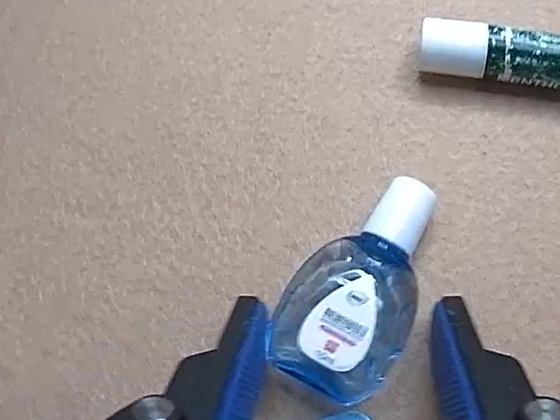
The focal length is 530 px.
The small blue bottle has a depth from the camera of 11.5 centimeters.
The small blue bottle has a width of 2.8 centimeters.
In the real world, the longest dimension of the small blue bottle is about 5.6 centimeters.
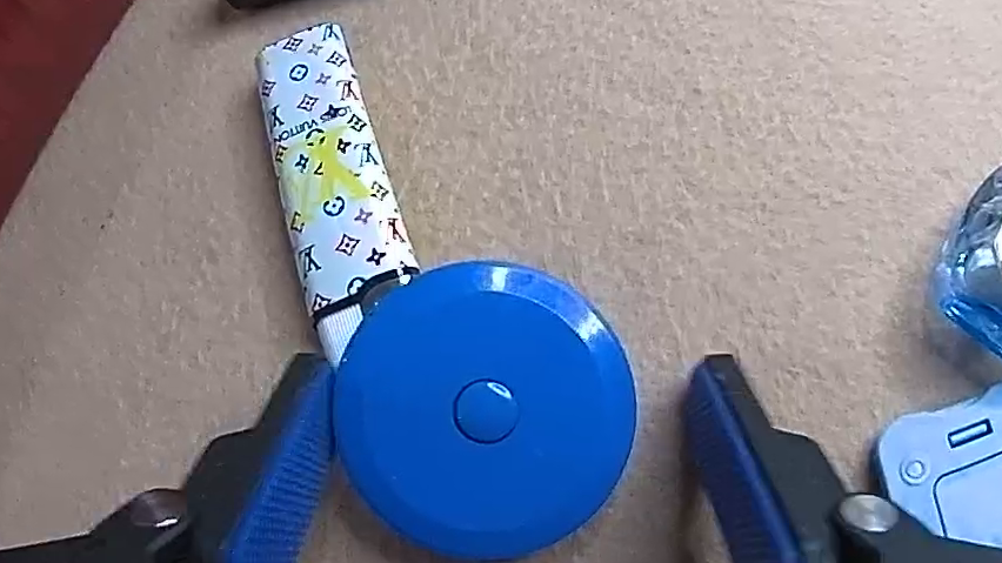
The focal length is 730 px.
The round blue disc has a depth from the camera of 11.1 centimeters.
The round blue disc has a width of 4.9 centimeters.
